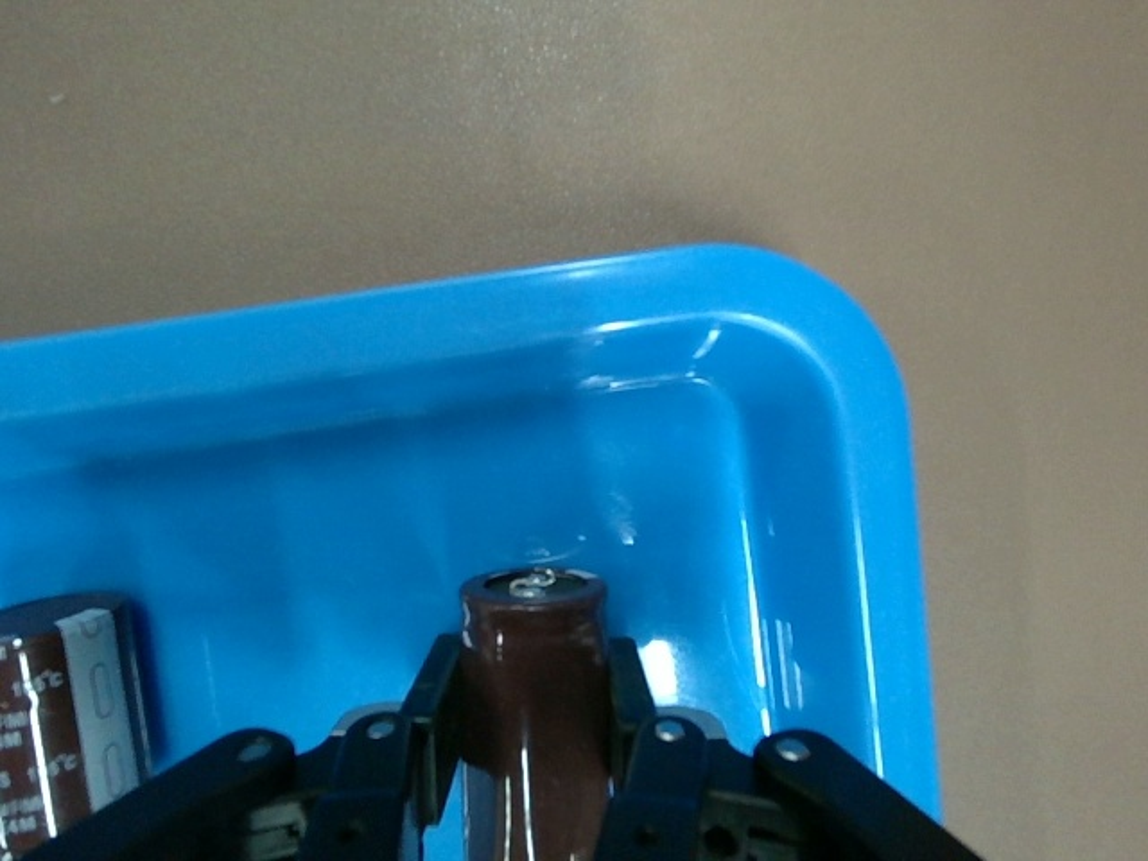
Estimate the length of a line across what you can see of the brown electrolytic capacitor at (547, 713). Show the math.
Physical size ≈ 3.0 cm
Endpoints: (461, 713), (614, 713)
Size in pixels = 614 − 461 = 153 px
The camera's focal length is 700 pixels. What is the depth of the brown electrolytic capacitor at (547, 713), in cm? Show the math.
Depth = focal length × physical size / size in pixels = 700 × 3.0 / 153 = 13.7 cm
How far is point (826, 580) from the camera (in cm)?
14.1
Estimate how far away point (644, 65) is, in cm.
14.8
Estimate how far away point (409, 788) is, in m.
0.102
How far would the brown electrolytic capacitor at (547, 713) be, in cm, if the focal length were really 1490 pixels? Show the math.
Depth = focal length × physical size / size in pixels = 1490 × 3.0 / 153 = 29.2 cm
